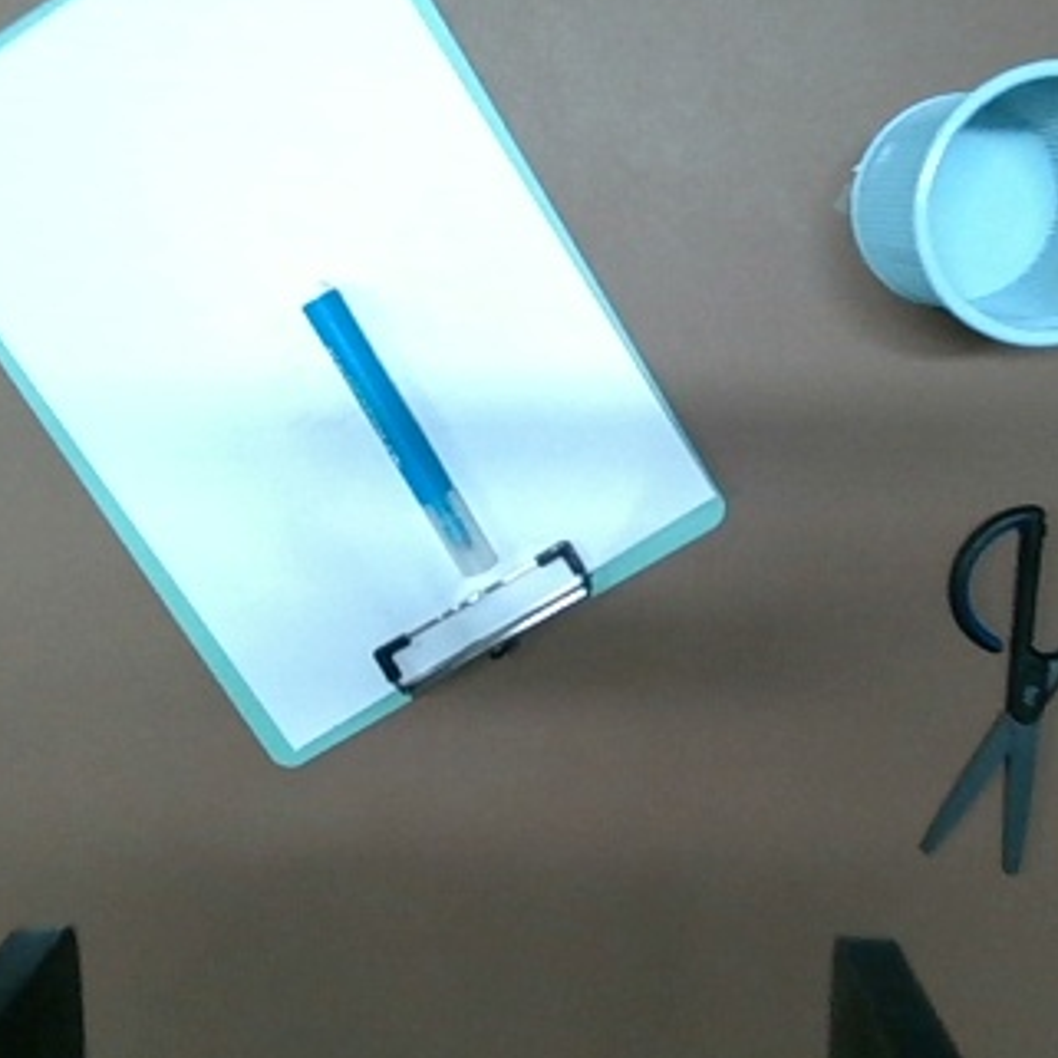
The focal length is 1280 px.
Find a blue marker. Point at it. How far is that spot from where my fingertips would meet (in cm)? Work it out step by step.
Where the fingertips would meet: at (467, 971), depth: about 16.4 cm
Blue marker: at (327, 311), depth: about 49.4 cm
Forward = object depth - fingertip depth = 49.4 - 16.4 = 33.0 cm
Right of the fingertips: about -7.6 cm
Down from the fingertips: about -13.5 cm
Distance = sqrt(forward^2 + right^2 + down^2) = sqrt(33.0^2 + (-7.6)^2 + (-13.5)^2) = 36.5 cm
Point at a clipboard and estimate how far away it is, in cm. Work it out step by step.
Position in the image: (238, 123)
Edge pixels: (59, 443), (528, 169)
Size in pixels = sqrt((528 - 59)^2 + (443 - 169)^2) = 543 px
Real size: about 22.1 cm
Depth = focal length * real size / size in pixels = 1280 * 22.1 / 543 = 52.1 cm
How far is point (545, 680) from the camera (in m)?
0.543
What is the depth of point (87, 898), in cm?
56.4
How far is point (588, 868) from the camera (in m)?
0.561
